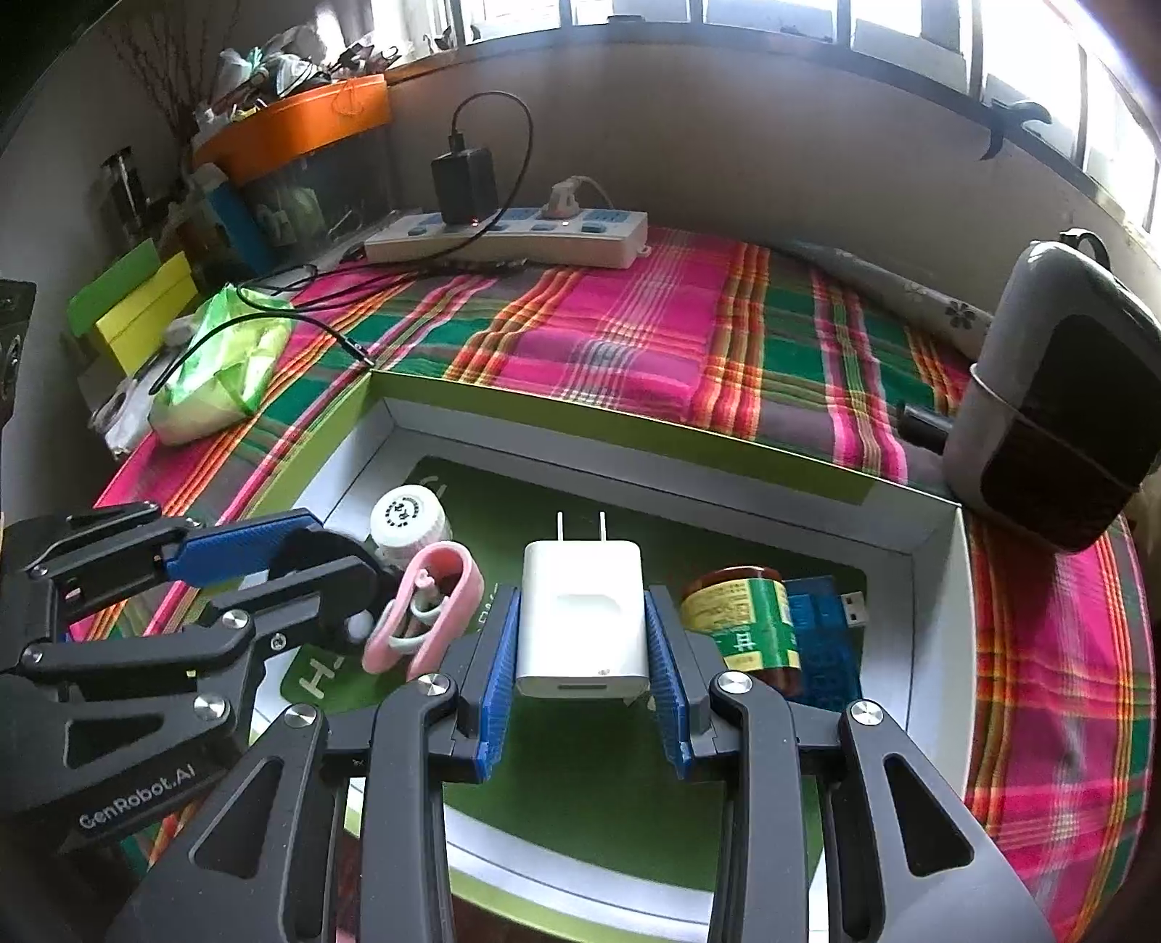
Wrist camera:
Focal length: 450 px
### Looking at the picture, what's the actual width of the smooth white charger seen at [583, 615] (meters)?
about 0.031 m

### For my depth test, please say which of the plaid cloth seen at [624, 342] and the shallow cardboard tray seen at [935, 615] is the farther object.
the plaid cloth

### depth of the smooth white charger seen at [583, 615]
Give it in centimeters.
about 10.7 cm

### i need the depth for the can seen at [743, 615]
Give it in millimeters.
about 104 mm

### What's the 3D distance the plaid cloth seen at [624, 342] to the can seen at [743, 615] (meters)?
about 0.175 m

